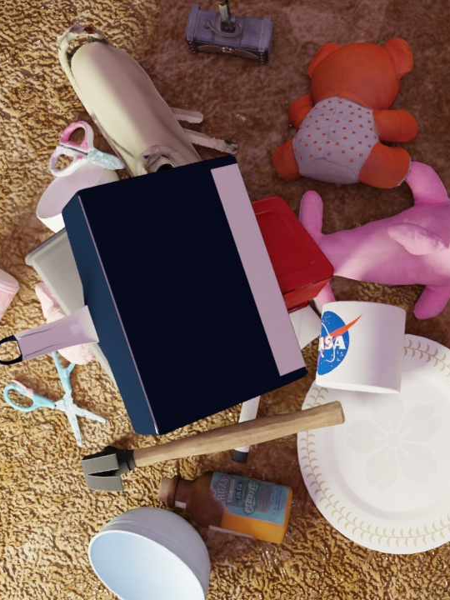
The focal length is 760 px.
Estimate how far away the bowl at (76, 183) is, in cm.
91.1
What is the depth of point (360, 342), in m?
0.82
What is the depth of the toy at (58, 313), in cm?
91.6
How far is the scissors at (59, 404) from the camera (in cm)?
96.0
